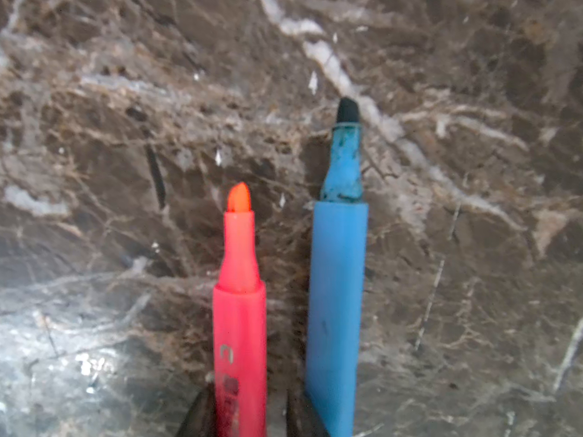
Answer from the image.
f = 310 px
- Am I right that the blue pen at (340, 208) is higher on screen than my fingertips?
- Yes.
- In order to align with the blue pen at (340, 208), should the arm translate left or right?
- I'm going with right.
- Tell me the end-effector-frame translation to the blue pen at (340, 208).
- Go 0.9 inches to the right, 2.2 inches up and 0.5 inches forward.
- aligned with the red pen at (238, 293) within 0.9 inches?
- No.
